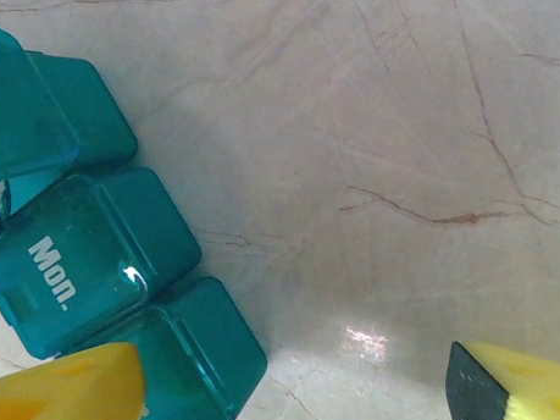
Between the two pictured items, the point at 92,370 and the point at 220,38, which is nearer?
the point at 92,370

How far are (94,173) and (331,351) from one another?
6.3 cm

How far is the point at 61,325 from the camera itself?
0.329 ft

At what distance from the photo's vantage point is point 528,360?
78 mm

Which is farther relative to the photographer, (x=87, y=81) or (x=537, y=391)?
(x=87, y=81)

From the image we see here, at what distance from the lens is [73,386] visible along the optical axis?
0.072 meters

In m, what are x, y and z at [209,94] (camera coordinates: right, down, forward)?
(-0.015, -0.025, 0.103)

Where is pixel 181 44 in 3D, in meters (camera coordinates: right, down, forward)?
(-0.021, -0.036, 0.102)

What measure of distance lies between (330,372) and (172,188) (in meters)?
0.055

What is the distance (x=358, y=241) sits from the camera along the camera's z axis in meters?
0.099

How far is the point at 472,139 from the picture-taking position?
87 mm

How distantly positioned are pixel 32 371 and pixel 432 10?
0.296 ft

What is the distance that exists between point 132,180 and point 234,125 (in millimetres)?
25

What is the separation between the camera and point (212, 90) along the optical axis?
4.03 inches

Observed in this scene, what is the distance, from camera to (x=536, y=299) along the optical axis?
8.9cm

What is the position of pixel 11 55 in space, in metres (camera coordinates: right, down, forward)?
(-0.053, -0.030, 0.093)

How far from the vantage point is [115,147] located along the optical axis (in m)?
0.104

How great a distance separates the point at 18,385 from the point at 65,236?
3.2 centimetres

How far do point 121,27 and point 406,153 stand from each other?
6.9cm

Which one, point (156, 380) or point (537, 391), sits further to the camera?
point (156, 380)

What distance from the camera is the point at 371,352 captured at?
0.103 meters
